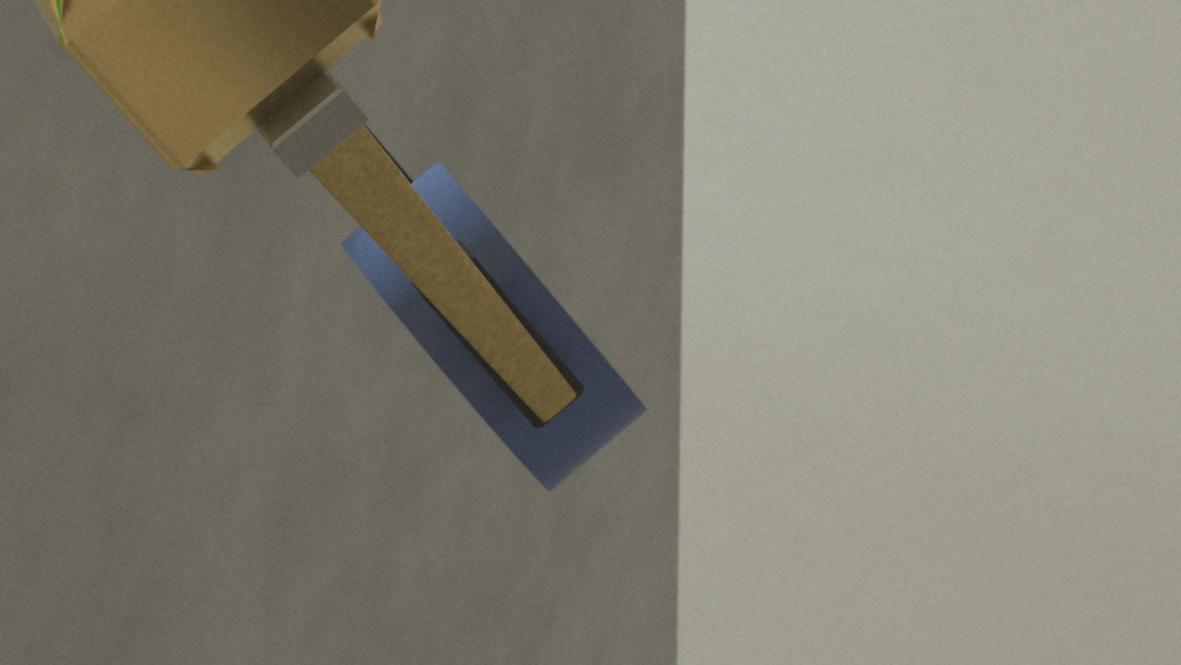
Q: What's the z-distance of the point at (825, 295) from the camera in feet? Leave out the unit.
A: 6.5
Q: Judge whether the point at (839, 456) lies more than 3 ft away from the camera.
A: Yes
Q: Quick one: depth of the point at (257, 34) in feet? Leave out the unit.
A: 1.3
